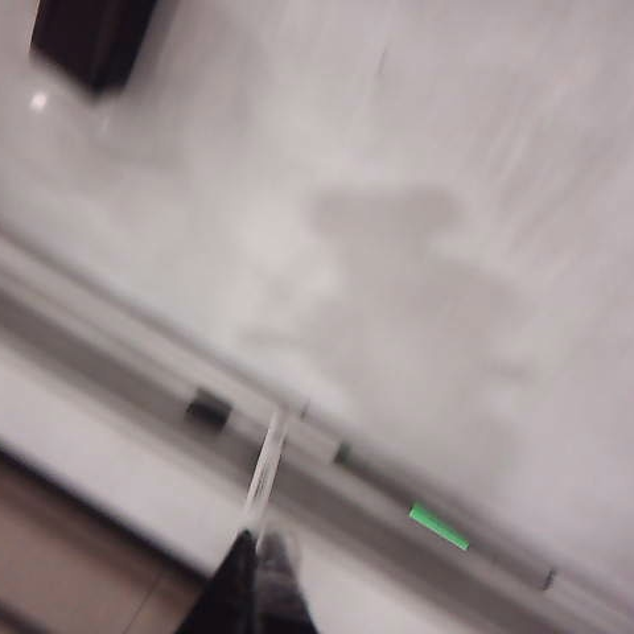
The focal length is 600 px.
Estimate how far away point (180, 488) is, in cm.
116.4
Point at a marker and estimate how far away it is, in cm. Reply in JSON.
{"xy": [267, 468], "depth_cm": 43.5}
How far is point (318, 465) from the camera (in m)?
0.47
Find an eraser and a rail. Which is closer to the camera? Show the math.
Eraser: pixel (95, 37), depth ≈ 32.8 cm
Rail: pixel (116, 358), depth ≈ 48.6 cm
Comparison: 32.8 < 48.6
Closer: eraser
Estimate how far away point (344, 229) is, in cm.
37.2
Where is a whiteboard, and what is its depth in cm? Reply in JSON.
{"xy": [511, 198], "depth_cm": 31.9}
